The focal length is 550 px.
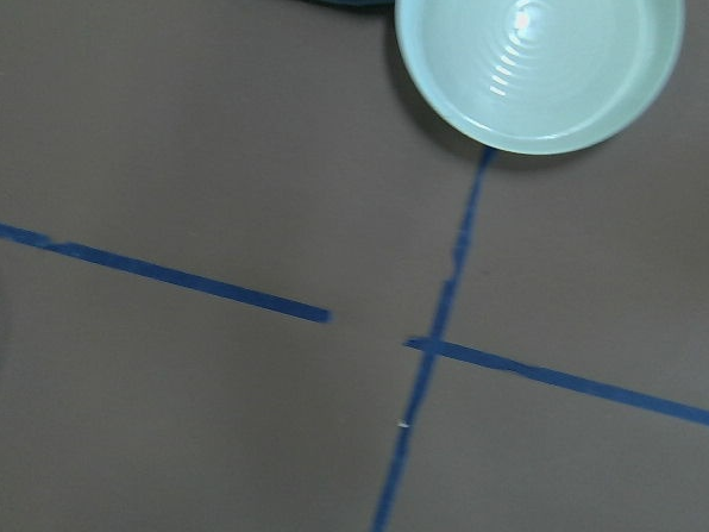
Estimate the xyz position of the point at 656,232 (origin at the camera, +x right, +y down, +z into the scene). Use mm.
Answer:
(207, -23, 375)

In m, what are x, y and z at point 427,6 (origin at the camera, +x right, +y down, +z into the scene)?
(0.049, -0.173, 0.365)

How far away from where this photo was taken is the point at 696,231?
37.6cm

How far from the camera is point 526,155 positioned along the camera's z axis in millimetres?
374

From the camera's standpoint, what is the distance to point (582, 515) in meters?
0.375

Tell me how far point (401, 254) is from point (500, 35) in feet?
0.536

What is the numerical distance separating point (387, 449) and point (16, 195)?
0.305 metres

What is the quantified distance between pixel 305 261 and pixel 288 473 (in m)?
0.144

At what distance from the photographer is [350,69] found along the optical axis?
0.373 meters

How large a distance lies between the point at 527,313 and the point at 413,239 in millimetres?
93

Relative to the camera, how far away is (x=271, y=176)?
372 mm

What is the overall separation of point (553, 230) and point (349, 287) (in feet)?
0.476

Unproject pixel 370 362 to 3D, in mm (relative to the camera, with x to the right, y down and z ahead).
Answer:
(11, 65, 373)

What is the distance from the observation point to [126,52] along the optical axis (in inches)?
14.63

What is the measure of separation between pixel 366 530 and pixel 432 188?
235 millimetres

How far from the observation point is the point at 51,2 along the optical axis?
1.218ft

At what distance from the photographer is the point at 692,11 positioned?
1.234ft

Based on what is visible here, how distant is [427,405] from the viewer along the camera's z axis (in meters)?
0.373
